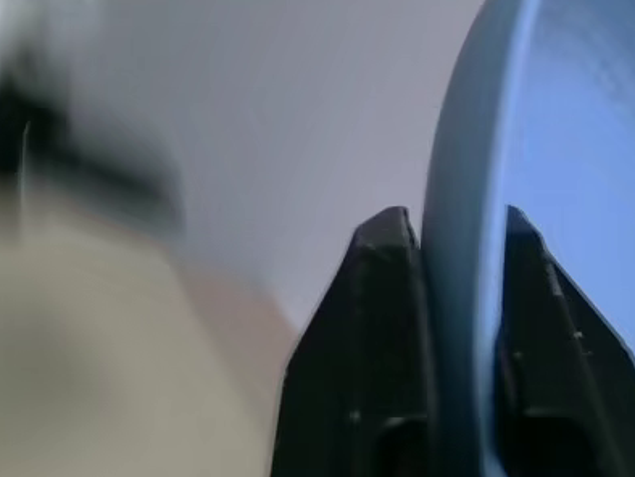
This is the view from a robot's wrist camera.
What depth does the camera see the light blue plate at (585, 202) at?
About 15.2 centimetres
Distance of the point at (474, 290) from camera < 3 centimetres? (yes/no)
No
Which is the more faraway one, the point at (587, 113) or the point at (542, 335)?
The point at (587, 113)
